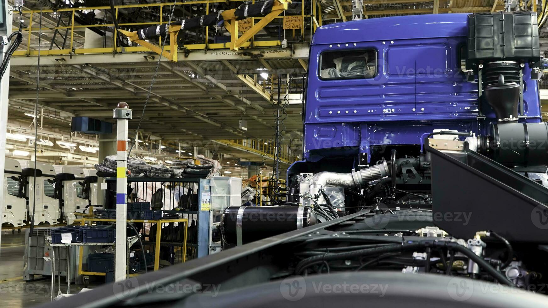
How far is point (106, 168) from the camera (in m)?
8.242
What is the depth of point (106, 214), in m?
7.848
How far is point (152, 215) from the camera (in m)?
7.621
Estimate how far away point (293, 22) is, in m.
8.945
